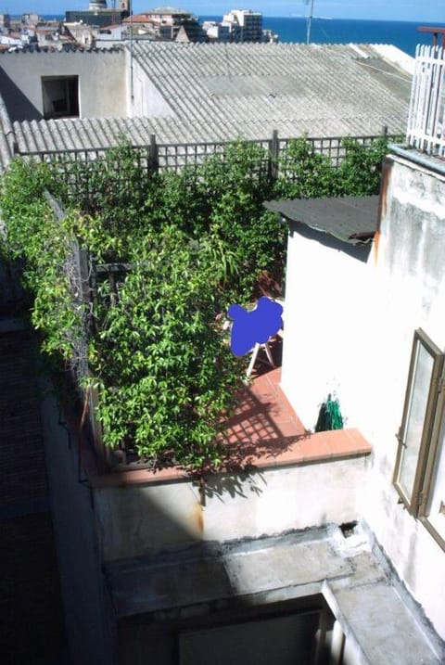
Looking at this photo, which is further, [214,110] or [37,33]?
[37,33]

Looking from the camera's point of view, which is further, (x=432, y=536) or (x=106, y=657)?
(x=106, y=657)

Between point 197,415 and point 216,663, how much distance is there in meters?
2.41

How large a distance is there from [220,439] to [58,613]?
4773 mm

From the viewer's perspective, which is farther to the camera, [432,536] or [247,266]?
[247,266]

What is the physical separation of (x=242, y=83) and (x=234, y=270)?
25.7 feet

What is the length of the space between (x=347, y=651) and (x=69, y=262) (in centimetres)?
388

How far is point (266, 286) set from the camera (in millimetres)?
9953

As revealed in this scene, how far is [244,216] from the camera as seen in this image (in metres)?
9.82

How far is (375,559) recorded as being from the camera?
19.0 feet

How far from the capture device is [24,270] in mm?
7070

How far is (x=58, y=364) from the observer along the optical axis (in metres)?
5.81

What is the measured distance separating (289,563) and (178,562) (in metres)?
0.94

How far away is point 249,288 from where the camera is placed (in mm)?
9609

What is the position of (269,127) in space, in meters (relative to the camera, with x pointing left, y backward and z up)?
(-0.91, -13.08, 3.98)

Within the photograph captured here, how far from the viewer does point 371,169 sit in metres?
10.3

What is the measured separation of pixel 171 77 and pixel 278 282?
7342 millimetres

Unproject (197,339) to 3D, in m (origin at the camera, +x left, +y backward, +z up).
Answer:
(0.19, -5.13, -0.06)

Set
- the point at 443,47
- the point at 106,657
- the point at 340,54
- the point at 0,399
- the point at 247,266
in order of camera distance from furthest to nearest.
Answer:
the point at 340,54
the point at 247,266
the point at 0,399
the point at 106,657
the point at 443,47

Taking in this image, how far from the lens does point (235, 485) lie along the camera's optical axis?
219 inches

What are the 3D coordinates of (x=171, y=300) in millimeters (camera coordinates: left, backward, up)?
(371, -4945, 231)

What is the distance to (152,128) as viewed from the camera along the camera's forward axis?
12.3m

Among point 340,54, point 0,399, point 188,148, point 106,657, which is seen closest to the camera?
point 106,657
